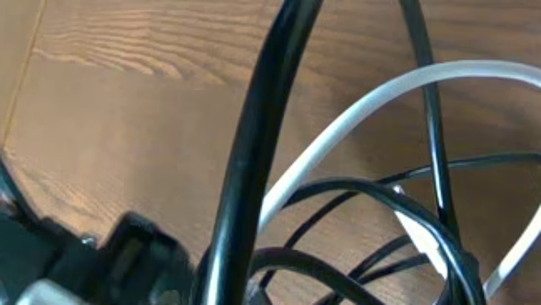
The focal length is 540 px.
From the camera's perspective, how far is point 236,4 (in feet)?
1.738

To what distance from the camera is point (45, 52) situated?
2.888ft

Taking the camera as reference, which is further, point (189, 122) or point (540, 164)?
point (189, 122)

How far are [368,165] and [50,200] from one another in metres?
0.523

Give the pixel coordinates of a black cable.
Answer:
(288, 49)

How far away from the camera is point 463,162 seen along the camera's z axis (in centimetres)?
33.6

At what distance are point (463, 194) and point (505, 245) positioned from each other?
0.037 m

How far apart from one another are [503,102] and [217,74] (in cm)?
27.5

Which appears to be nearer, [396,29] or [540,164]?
[540,164]

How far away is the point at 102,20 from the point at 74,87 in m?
0.105

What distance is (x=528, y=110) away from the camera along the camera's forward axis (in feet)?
1.047

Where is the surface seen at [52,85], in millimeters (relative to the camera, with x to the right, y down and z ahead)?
(-349, -107, 828)

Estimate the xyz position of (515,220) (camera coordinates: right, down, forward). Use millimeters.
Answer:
(130, 37, 311)

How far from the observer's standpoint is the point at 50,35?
34.76 inches

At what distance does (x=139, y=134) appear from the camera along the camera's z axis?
0.606 metres

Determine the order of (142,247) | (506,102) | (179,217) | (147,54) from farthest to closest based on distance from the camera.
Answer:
(147,54)
(179,217)
(506,102)
(142,247)

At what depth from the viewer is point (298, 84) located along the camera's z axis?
0.447 m

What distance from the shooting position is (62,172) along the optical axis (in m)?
0.729
